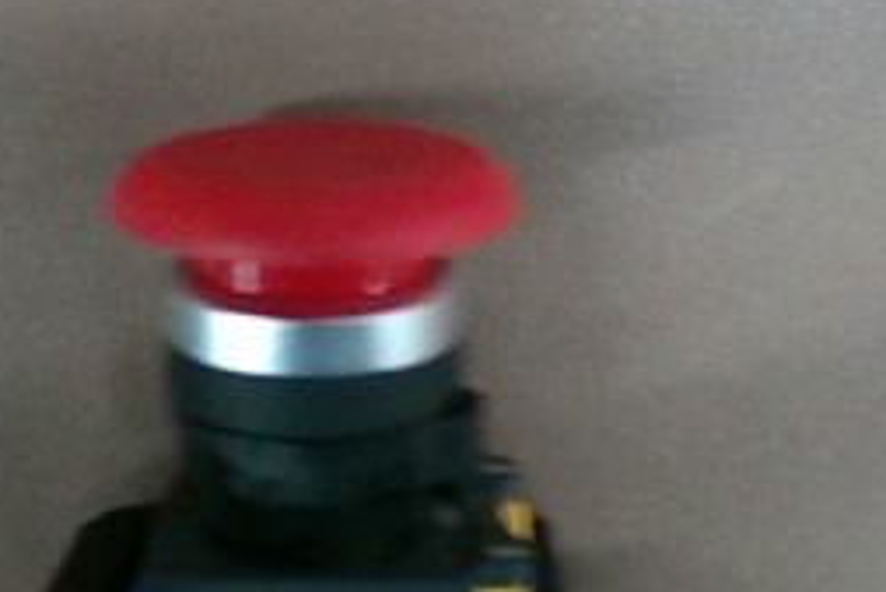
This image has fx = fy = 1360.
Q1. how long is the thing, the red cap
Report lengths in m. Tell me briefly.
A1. Probably 0.039 m.

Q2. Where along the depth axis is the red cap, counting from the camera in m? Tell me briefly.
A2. The depth is 0.126 m.

